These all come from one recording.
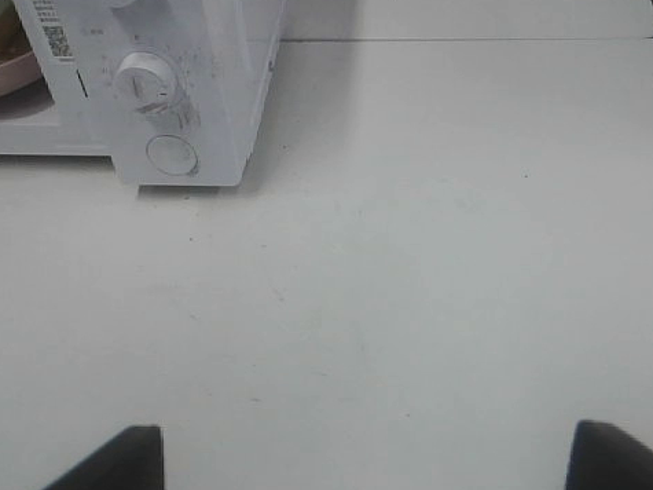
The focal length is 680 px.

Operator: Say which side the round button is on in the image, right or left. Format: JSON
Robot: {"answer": "left"}
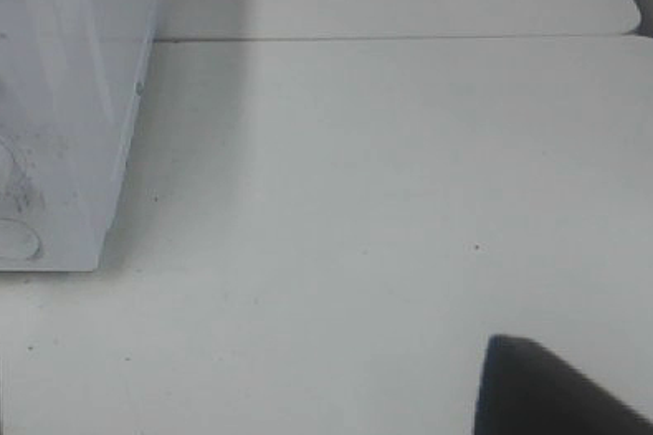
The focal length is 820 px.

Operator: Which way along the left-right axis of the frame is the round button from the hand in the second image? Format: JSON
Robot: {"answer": "left"}
